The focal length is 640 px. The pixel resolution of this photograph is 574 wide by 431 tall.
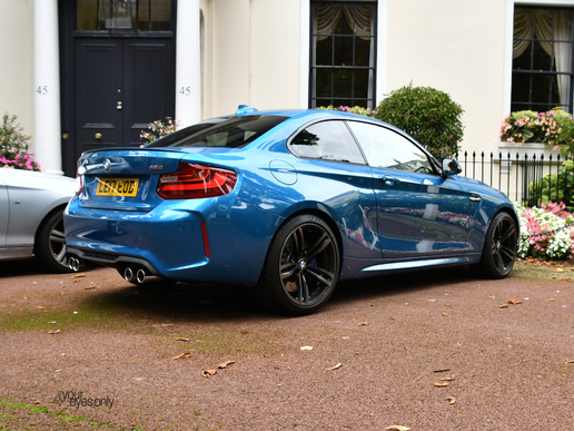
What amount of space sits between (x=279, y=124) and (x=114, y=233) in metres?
1.46

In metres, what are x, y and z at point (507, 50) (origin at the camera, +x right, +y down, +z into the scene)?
(4.36, -3.25, 12.52)

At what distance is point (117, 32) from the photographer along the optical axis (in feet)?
37.0

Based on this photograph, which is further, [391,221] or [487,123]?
[487,123]

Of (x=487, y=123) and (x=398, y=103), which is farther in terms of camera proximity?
(x=487, y=123)

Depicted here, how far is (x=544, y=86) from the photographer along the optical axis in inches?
514

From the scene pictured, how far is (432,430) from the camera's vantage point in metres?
2.58

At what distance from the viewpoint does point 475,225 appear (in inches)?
241

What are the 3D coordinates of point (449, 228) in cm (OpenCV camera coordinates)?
(149, 12, 581)

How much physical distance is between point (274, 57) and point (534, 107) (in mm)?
5445

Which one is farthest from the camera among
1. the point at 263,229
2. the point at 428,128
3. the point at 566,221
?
the point at 428,128

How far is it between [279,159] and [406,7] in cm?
896

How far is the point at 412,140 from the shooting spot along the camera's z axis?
5.86 metres

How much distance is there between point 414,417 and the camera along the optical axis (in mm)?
2714

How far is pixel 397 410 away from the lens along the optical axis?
110 inches

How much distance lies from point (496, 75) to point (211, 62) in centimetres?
556

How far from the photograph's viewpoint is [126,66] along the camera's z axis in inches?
447

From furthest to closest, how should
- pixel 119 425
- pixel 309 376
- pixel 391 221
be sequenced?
pixel 391 221 → pixel 309 376 → pixel 119 425

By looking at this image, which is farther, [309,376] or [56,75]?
[56,75]

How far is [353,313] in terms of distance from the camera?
15.4 ft

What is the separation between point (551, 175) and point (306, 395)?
9.77 m

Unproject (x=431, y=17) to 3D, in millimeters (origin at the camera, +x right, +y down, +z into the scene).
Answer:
(2795, -3842, 12323)

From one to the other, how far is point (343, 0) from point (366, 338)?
9.86 meters
